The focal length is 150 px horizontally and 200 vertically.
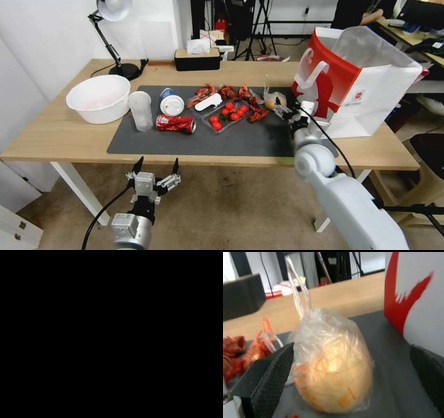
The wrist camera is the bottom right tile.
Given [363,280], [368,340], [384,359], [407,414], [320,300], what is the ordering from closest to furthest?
[407,414]
[384,359]
[368,340]
[320,300]
[363,280]

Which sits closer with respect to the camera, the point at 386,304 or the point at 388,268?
the point at 388,268

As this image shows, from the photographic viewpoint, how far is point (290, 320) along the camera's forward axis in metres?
0.361

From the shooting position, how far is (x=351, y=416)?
146 mm

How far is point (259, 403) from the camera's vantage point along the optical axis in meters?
0.076

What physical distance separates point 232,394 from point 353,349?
0.103 m

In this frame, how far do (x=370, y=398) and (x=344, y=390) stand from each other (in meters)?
0.034

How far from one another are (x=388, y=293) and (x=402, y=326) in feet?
0.156

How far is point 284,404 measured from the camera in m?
0.175

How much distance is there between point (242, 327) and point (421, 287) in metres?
0.416

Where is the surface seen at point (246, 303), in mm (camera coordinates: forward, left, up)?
(456, 260, 69)

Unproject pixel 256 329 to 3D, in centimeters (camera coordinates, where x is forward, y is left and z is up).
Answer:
(37.1, 18.8, 1.0)

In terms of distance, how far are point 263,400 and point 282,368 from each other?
0.025 metres

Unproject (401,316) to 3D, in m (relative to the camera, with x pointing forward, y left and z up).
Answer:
(0.195, -0.090, 0.019)

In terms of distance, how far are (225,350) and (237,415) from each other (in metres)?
0.226

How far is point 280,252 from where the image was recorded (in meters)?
1.070

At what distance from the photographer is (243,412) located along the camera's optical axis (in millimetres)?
72

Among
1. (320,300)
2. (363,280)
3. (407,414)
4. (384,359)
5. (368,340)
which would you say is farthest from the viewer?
(363,280)

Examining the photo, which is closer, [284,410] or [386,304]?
[284,410]

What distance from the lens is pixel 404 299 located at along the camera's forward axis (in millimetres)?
176

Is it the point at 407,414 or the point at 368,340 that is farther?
the point at 368,340

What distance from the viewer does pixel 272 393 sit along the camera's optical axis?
0.294 ft

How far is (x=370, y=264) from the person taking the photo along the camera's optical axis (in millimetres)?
2473
